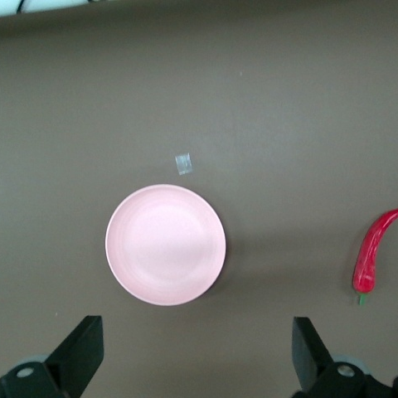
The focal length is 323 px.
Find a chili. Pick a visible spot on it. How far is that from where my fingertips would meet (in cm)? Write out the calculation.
Where the fingertips would meet: pixel (199, 324), depth ~ 16.4 cm
Chili: pixel (367, 264), depth ~ 50.4 cm
Forward = object depth - fingertip depth = 50.4 - 16.4 = 34.0 cm
Right of the fingertips ~ 24.5 cm
Down from the fingertips ~ 3.5 cm
Distance = sqrt(forward**2 + right**2 + down**2) = sqrt(34.0**2 + 24.5**2 + 3.5**2) = 42.1 cm
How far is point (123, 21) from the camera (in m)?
0.532
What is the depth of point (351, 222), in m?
0.525
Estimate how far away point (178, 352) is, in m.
0.556
